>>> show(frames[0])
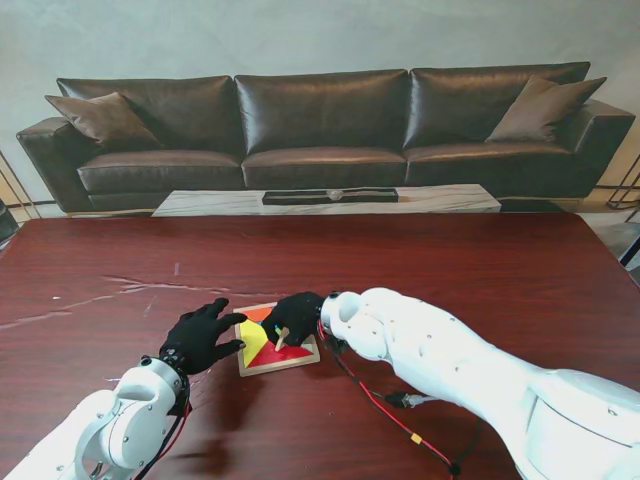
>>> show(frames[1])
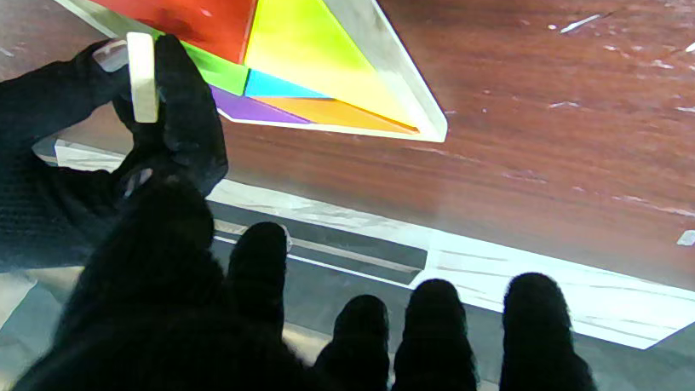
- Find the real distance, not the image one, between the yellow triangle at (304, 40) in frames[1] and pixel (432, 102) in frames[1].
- 7.4 cm
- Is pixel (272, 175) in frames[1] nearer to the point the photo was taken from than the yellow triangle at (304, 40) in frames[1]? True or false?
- False
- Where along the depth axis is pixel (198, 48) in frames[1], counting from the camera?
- 22.0 cm
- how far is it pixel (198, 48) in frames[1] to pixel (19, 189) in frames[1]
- 10.2 cm
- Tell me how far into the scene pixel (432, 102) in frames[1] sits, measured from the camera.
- 23.2 cm
